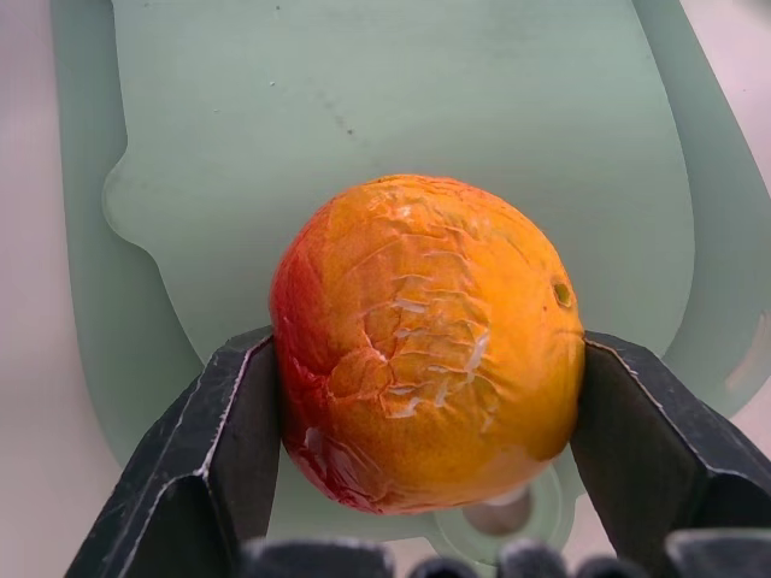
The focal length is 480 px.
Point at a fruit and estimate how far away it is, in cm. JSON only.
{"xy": [424, 310], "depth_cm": 7.3}
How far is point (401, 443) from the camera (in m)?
0.070
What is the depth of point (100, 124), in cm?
14.9
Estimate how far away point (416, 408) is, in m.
0.070
